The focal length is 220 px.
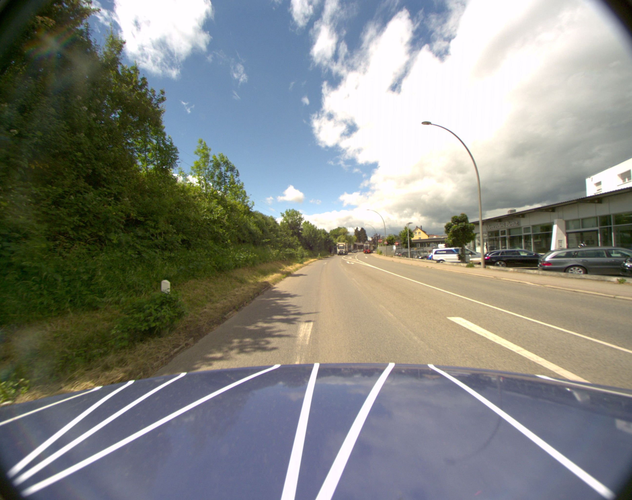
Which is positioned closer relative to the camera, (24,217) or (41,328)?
(41,328)

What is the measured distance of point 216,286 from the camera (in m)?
8.35

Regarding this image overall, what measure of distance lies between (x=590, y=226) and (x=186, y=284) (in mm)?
30766

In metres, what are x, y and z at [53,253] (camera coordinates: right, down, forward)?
(-5.21, 0.01, 4.38)

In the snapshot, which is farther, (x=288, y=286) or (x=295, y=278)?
(x=295, y=278)

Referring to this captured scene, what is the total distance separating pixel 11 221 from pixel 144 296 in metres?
2.49

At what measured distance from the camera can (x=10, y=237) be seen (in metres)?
3.87

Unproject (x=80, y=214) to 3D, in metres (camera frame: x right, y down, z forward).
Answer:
(-5.35, -0.84, 5.02)

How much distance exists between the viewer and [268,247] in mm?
18906

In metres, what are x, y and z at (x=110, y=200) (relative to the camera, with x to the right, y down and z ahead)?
(-5.69, -1.42, 6.11)

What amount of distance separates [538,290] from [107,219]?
13.8 meters

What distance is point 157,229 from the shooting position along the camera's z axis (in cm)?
702

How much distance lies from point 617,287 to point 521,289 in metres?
2.64

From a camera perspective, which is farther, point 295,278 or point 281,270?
point 281,270

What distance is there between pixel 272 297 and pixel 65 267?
5.19 meters

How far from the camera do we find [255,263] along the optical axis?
13.5m

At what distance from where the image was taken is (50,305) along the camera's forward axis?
12.1 feet

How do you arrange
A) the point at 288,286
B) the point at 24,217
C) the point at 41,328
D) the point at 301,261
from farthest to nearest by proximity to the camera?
the point at 301,261 > the point at 288,286 > the point at 24,217 > the point at 41,328

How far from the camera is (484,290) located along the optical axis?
27.6 feet

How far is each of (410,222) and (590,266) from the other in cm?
1971

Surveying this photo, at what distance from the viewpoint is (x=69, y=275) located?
456cm

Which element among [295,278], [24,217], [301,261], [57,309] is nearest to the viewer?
[57,309]

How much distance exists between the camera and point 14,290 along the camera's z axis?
3.62 m
